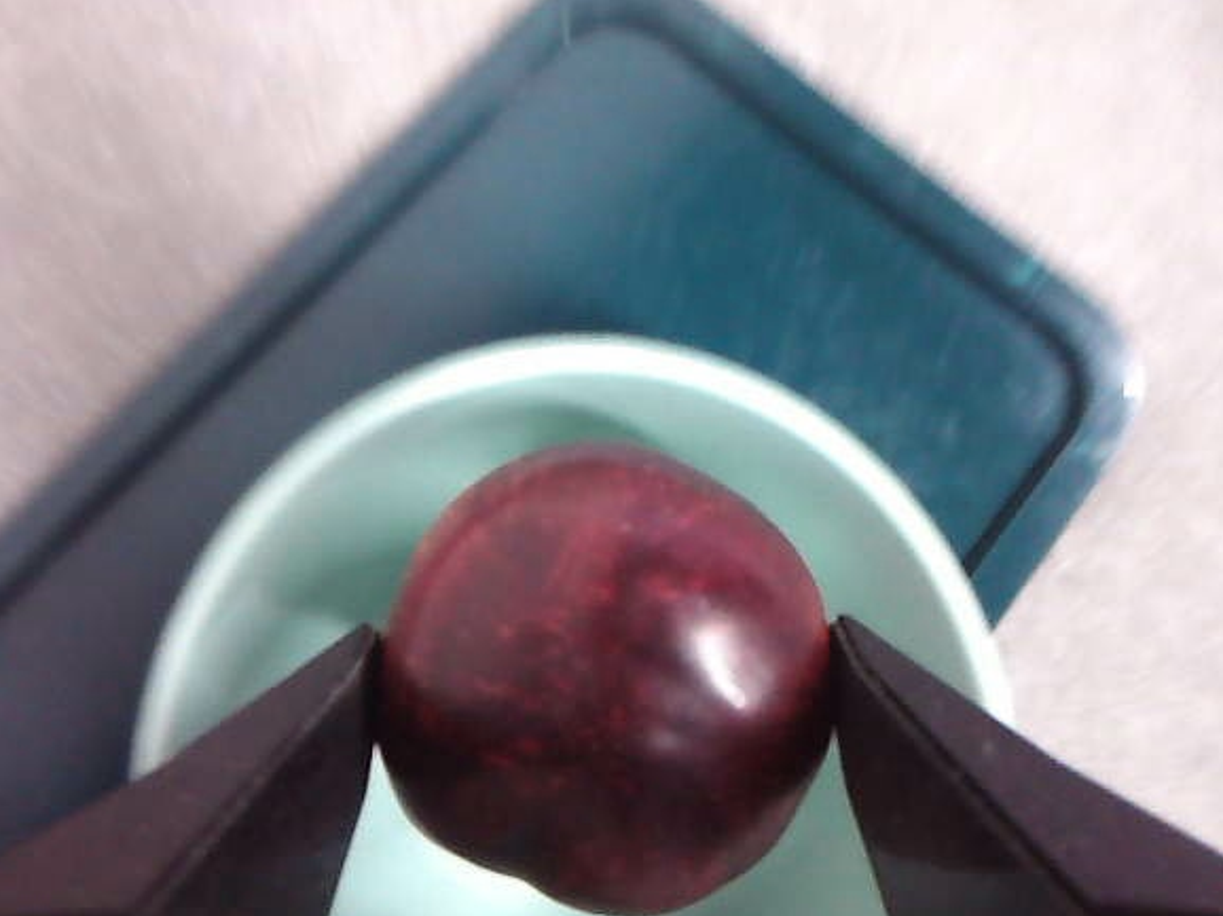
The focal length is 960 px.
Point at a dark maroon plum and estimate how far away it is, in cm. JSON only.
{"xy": [608, 724], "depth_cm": 10.1}
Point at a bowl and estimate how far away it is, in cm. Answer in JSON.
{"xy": [307, 559], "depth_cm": 15.9}
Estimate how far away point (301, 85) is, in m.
0.22
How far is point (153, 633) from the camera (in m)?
0.19
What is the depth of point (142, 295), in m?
0.21
